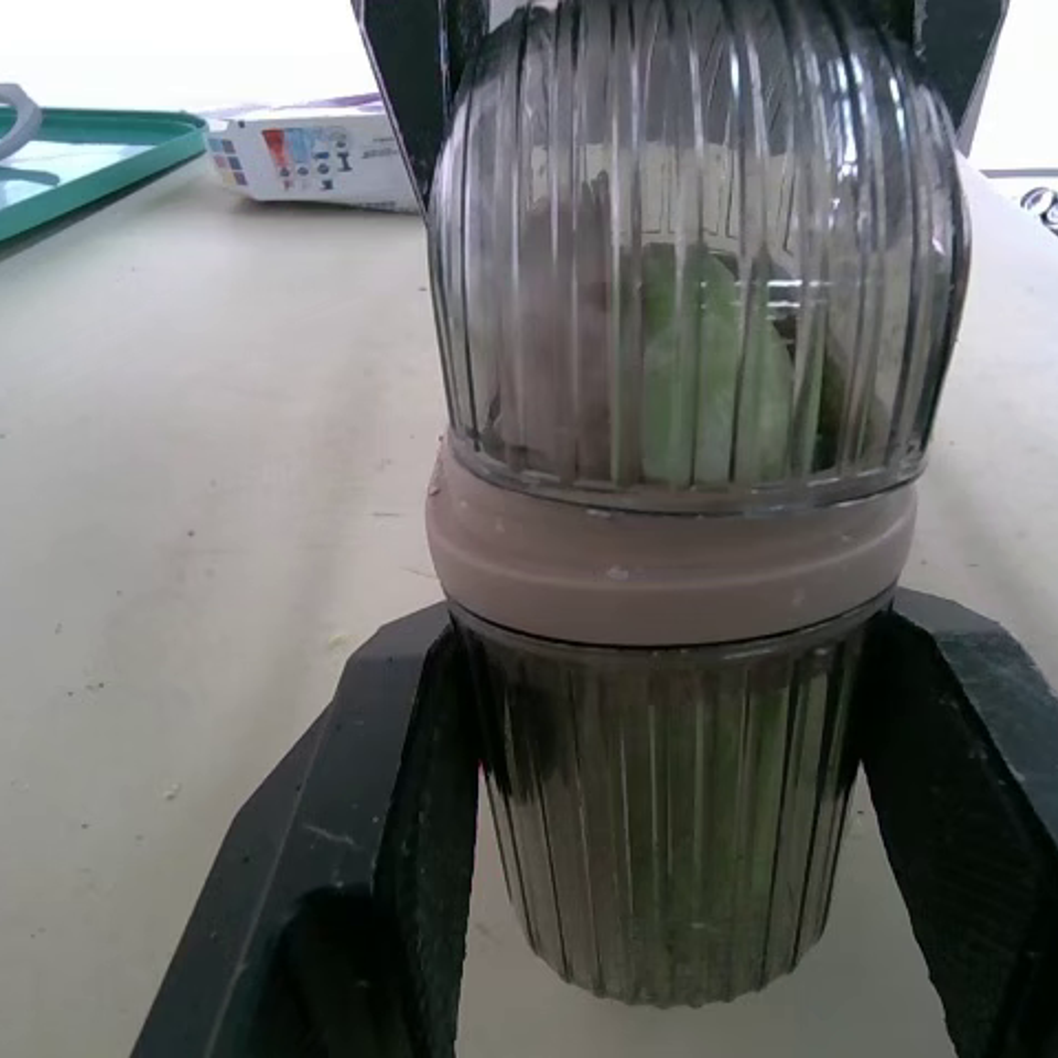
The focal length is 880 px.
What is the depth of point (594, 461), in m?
0.06
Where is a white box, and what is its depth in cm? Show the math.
Location: (322, 155)
Opposite edges: (305, 107), (314, 201)
Size in pixels = √((314 - 305)² + (201 - 107)²) = 94 px
Real size ≈ 4.0 cm
Distance from the camera = focal length × real size / size in pixels = 880 × 4.0 / 94 = 37.4 cm
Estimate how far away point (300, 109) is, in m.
0.38
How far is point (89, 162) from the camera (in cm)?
43.8
